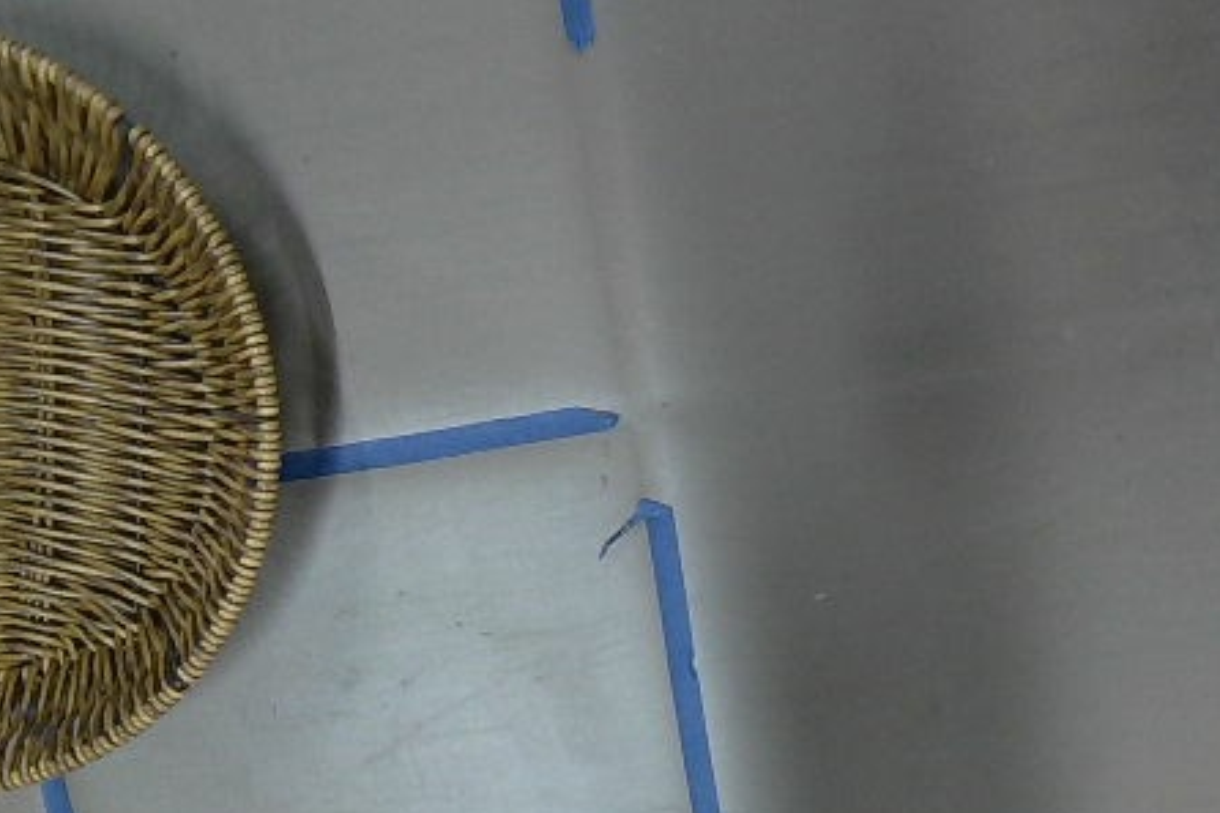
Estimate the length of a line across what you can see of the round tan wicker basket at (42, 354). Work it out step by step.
Physical size ≈ 23.0 cm
Edge pixels: (43, 58), (43, 778)
Apparent size = 778 - 58 = 720 px
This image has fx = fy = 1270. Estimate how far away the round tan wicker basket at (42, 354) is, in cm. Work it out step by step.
Depth = focal length × physical size / apparent size = 1270 × 23.0 / 720 = 40.6 cm
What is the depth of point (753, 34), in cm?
41.6
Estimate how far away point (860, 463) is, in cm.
43.7
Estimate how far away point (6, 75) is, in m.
0.392
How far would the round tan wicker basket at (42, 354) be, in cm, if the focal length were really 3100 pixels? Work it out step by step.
Depth = focal length × physical size / apparent size = 3100 × 23.0 / 720 = 99.0 cm
